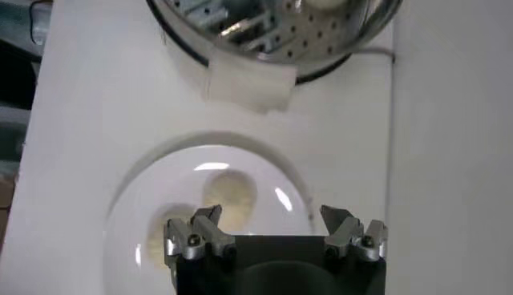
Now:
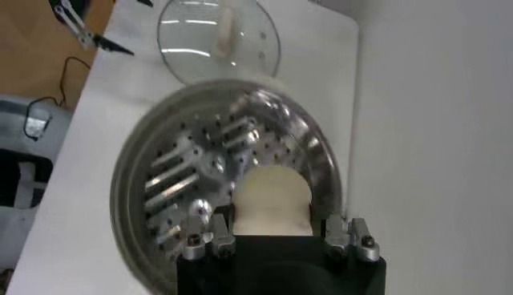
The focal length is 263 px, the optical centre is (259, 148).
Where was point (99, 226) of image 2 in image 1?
[116, 51]
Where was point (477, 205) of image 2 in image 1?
out of view
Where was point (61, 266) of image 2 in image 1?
[82, 94]
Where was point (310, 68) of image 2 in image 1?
out of view
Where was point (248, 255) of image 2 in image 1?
on the gripper
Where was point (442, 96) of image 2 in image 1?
out of view
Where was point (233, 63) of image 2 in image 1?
out of view
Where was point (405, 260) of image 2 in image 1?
[502, 28]
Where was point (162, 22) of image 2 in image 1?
out of view
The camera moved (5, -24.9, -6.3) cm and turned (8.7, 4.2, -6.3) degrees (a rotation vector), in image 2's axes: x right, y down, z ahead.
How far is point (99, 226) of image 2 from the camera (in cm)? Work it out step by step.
Match in image 1: (116, 51)
Lens distortion: small
With the camera's turn undone = (116, 51) rotated by (-8.7, -4.2, 6.3) degrees = (107, 75)
Shift in y = 75 - 226 = -151 px
Pixels from centre = 75 - 148 = -73 px
Depth = (focal length · move down - pixels from centre · move ahead) / shift = (263 · (-24.9) - (-73) · (-6.3)) / (-151) = (-6548.7 - 459.9) / (-151) = -7008.6 / (-151) = 46.4 cm
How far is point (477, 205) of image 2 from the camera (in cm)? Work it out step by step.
Match in image 1: out of view, so can't triangulate
Estimated depth ≈ 34.3 cm
